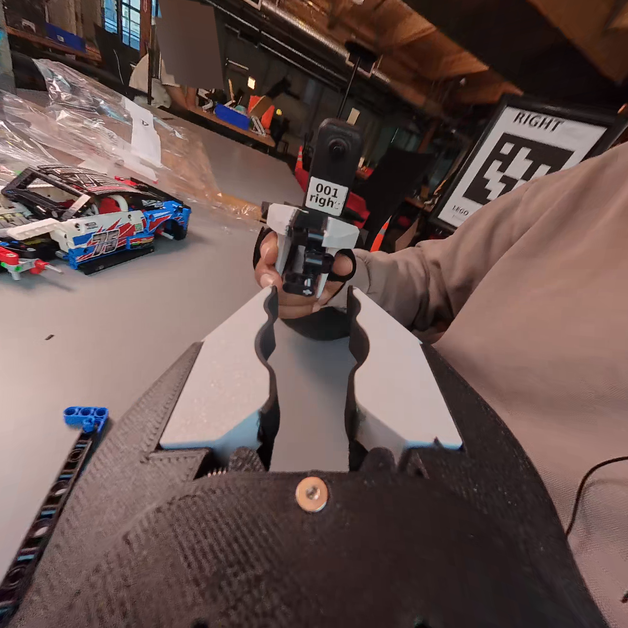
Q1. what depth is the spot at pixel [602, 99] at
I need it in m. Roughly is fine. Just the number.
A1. 3.40

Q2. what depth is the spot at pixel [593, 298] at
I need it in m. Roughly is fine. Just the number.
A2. 0.21

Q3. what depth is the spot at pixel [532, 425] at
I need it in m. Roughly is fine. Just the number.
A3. 0.21

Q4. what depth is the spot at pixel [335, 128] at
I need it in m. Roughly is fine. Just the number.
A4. 0.24

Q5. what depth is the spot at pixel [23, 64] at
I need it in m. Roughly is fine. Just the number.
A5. 0.59

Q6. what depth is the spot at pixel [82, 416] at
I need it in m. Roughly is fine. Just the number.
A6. 0.17

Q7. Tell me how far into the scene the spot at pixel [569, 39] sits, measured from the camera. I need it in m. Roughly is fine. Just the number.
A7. 2.96

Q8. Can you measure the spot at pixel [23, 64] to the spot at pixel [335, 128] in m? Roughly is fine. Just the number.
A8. 0.85

